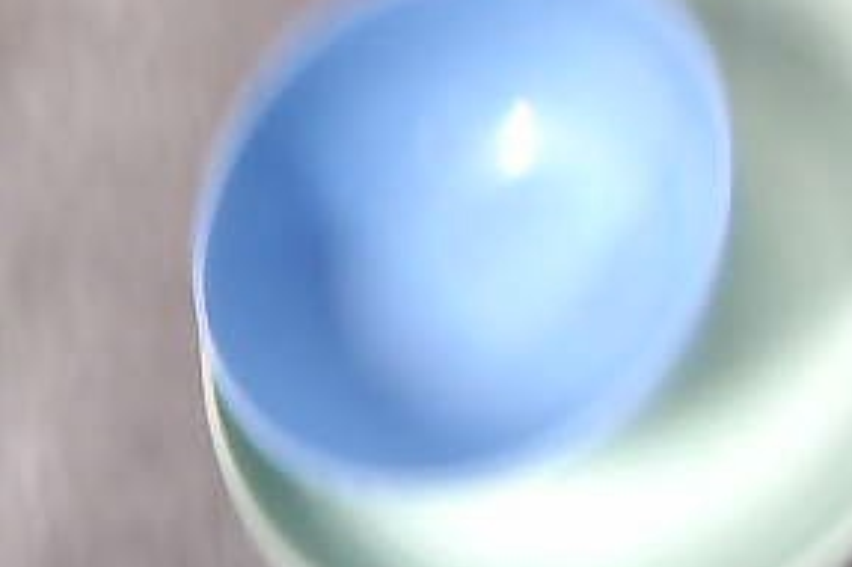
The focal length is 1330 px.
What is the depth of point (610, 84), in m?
0.339
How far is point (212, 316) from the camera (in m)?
0.326
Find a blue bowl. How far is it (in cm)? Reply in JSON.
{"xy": [461, 224], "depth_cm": 36.8}
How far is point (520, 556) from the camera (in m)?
0.338
